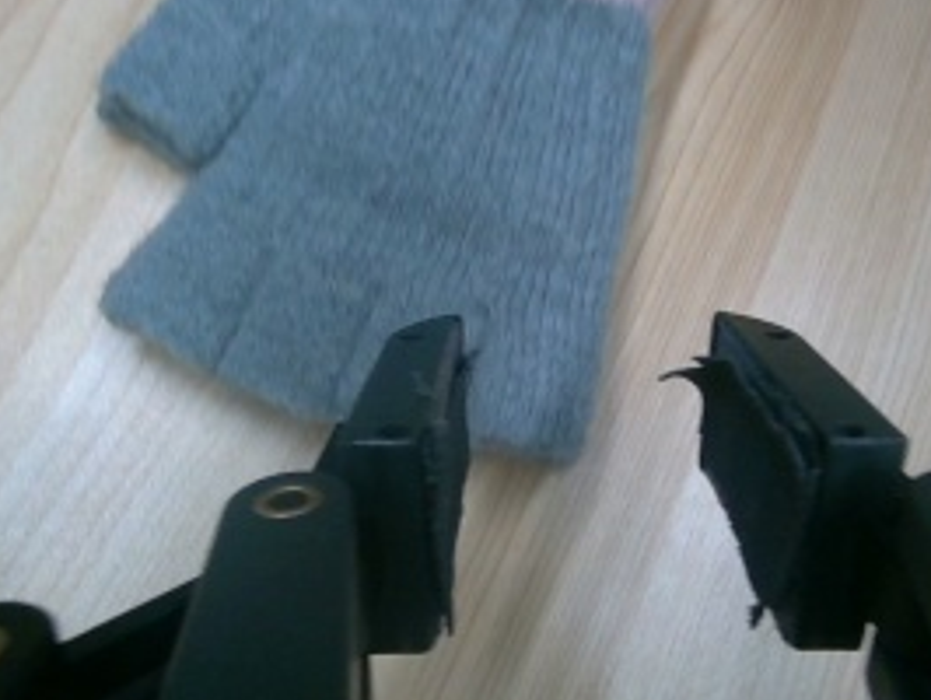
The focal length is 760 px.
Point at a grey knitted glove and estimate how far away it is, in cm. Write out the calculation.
Position in the image: (407, 190)
Edges: (164, 154), (625, 219)
Size in pixels = sqrt((625 - 164)^2 + (219 - 154)^2) = 466 px
True size: about 9.8 cm
Depth = focal length * true size / size in pixels = 760 * 9.8 / 466 = 16.0 cm
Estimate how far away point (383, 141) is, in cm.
15.0
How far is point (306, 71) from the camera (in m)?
0.154
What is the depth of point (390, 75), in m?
0.151
